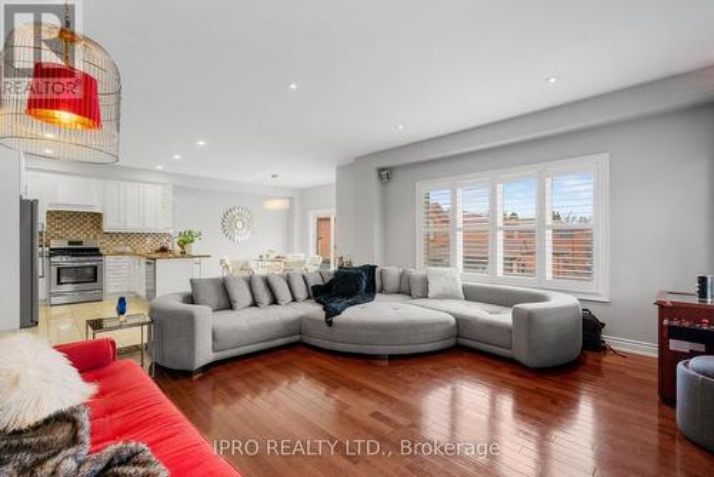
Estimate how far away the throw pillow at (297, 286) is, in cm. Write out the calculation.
Endpoints: (293, 272), (302, 301)
True span ~ 39.8 cm
Span in pixels = sqrt((302 - 293)**2 + (301 - 272)**2) = 30 px
Focal length ~ 340 px
Distance from the camera = focal length * true span / span in pixels = 340 * 39.8 / 30 = 451.1 cm
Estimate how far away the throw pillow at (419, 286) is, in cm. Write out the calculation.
Endpoints: (417, 269), (419, 298)
True span ~ 39.7 cm
Span in pixels = sqrt((419 - 417)**2 + (298 - 269)**2) = 29 px
Distance from the camera = focal length * true span / span in pixels = 340 * 39.7 / 29 = 465.4 cm
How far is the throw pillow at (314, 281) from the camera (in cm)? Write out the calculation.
Endpoints: (313, 271), (313, 297)
True span ~ 35.3 cm
Span in pixels = 297 - 271 = 26 px
Distance from the camera = focal length * true span / span in pixels = 340 * 35.3 / 26 = 461.6 cm
